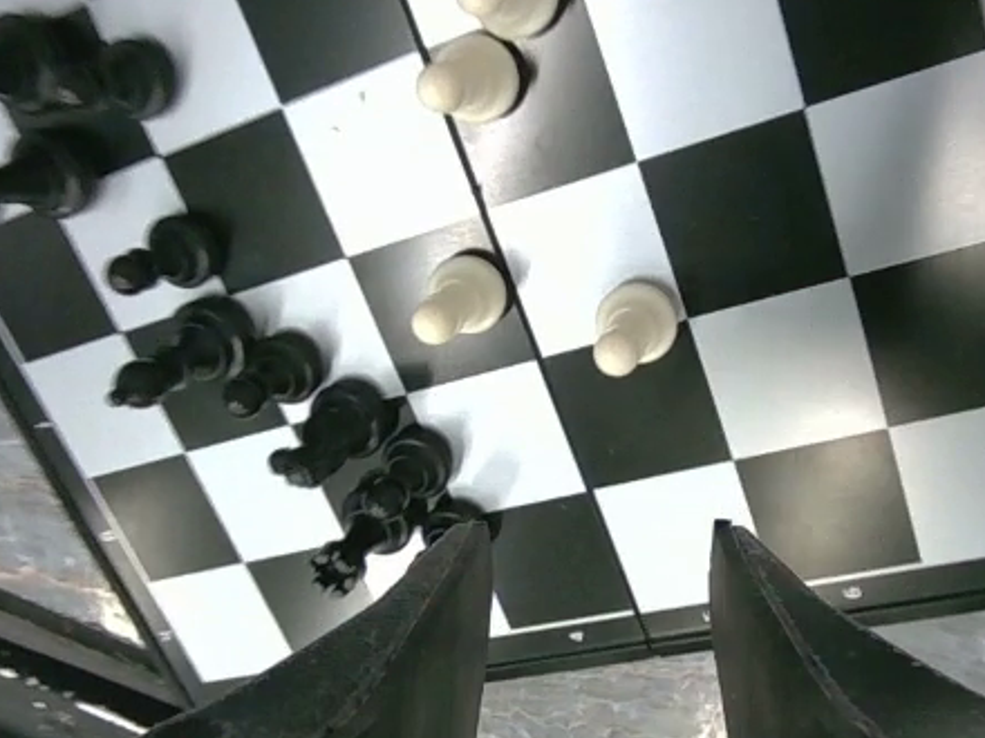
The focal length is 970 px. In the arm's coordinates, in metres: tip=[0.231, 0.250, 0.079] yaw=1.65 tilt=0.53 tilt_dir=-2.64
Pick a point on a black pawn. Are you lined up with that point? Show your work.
Black pawn: pixel (202, 354)
Where the gripper would land: (662, 414)
Offset right in the image: about -0.096 m
Offset up in the image: about 0.011 m
Image right, in the arm's axes = (cos(yaw), sin(yaw)) = (cos(1.65), sin(1.65)) = (-0.079, 0.997)
Image up, in the arm's axes = (-sin(yaw), cos(yaw)) = (-0.997, -0.079)
Move = offset right * image right + offset up * image up = -0.096 * (-0.079, 0.997) + 0.011 * (-0.997, -0.079) = (-0.003, -0.097) m
Goal = tip + move = (0.231, 0.250) + (-0.003, -0.097) = (0.228, 0.153) m
Length of the move = sqrt((-0.003)^2 + (-0.097)^2) = 0.097 m
Lined up (within 0.02 m)? 0.097 >= 0.02, so no
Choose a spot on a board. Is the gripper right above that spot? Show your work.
Board: pixel (777, 146)
Where the gripper would land: (662, 414)
Offset right in the image: about 0.020 m
Offset up in the image: about 0.054 m
Image right, in the arm's axes = (cos(yaw), sin(yaw)) = (cos(1.65), sin(1.65)) = (-0.079, 0.997)
Image up, in the arm's axes = (-sin(yaw), cos(yaw)) = (-0.997, -0.079)
Move = offset right * image right + offset up * image up = 0.020 * (-0.079, 0.997) + 0.054 * (-0.997, -0.079) = (-0.055, 0.016) m
Goal = tip + move = (0.231, 0.250) + (-0.055, 0.016) = (0.176, 0.266) m
Length of the move = sqrt((-0.055)^2 + 0.016^2) = 0.057 m
Lined up (within 0.02 m)? 0.057 >= 0.02, so no
